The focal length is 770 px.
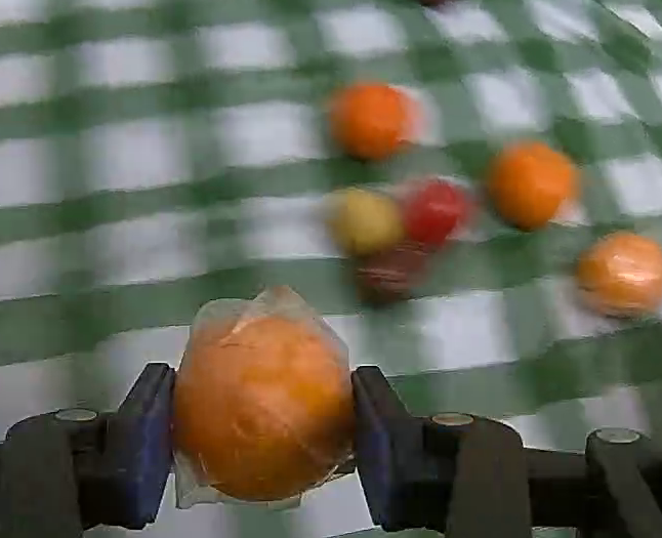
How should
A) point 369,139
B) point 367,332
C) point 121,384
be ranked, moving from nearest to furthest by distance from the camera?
point 121,384
point 367,332
point 369,139

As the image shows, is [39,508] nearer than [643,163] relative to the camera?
Yes

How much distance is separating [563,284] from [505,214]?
0.040 metres

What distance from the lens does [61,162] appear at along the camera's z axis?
0.323m

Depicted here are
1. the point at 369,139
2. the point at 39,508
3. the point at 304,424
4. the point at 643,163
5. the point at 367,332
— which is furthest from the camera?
the point at 643,163

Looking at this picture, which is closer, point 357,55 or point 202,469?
point 202,469

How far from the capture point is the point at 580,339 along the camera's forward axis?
0.306 m

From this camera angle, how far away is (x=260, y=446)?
0.123 metres

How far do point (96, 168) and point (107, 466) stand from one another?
0.821 ft

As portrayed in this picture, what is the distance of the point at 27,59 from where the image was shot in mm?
348

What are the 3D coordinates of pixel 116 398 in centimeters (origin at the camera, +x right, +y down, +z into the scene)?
(-7.8, 4.9, 27.1)

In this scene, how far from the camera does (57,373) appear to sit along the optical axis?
0.894ft

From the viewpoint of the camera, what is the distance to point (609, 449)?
0.097 metres

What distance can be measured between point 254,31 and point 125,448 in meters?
0.311

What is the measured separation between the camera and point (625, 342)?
0.306 m

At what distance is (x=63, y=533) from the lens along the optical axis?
0.072 m

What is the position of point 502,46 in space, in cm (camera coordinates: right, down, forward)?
(9.3, -11.6, 38.6)

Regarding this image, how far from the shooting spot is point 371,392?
4.97 inches

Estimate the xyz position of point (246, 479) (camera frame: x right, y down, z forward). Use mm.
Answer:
(-14, 36, 125)

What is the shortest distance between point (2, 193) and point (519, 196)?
225 millimetres

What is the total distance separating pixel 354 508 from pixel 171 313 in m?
0.103

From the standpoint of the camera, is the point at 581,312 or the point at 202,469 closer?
the point at 202,469

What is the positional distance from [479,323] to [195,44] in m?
0.195
